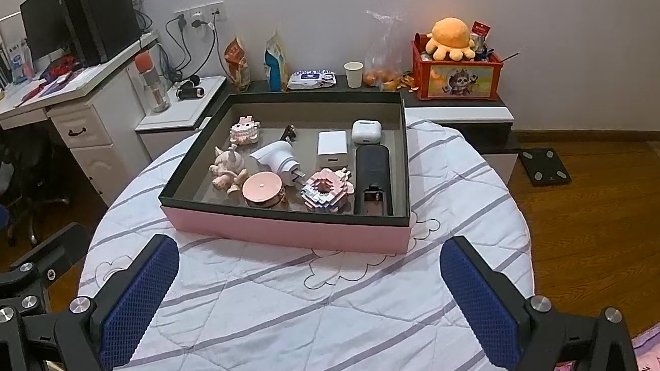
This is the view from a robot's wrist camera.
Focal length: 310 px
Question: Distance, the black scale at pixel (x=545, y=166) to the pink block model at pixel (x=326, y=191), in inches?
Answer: 56.8 inches.

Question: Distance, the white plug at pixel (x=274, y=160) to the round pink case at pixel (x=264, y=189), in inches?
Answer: 2.1 inches.

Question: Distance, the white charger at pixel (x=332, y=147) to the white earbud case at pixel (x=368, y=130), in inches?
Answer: 2.5 inches.

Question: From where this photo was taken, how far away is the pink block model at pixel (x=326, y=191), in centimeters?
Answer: 36.6 centimeters.

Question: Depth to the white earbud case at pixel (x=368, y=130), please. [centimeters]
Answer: 44.1 centimeters.

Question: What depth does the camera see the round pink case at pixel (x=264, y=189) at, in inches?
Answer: 13.1 inches.

